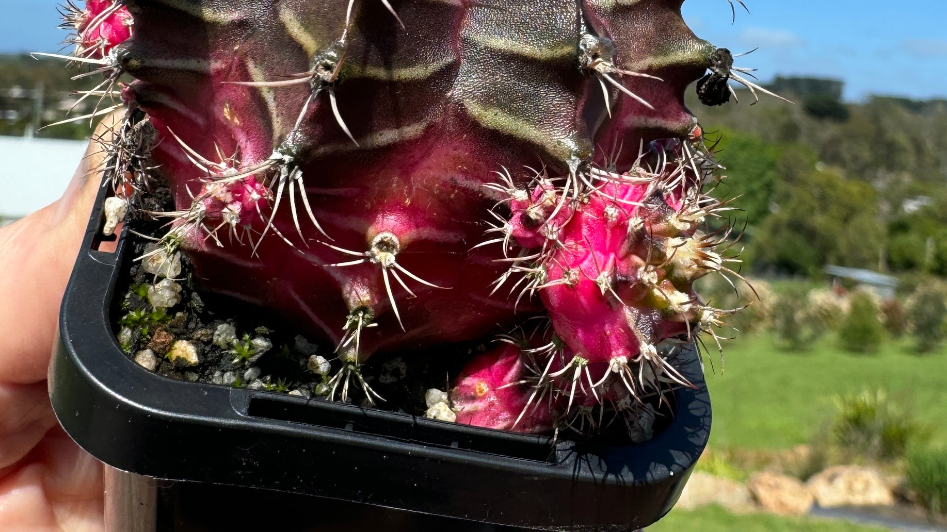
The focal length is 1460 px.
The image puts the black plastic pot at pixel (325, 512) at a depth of 17.1 cm.
